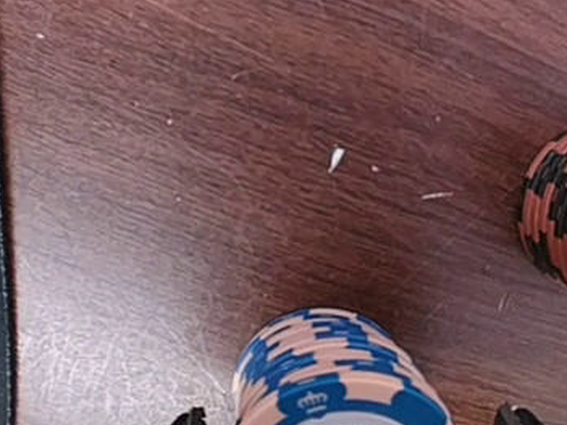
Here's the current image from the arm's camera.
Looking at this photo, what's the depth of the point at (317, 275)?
about 12.1 centimetres
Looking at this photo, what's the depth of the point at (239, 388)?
about 10.9 centimetres
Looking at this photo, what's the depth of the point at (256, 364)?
about 10.8 centimetres
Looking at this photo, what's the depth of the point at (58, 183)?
about 11.7 centimetres
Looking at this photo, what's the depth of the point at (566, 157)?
about 10.2 centimetres
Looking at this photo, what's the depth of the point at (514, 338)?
about 12.4 centimetres
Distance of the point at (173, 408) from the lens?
about 12.9 centimetres
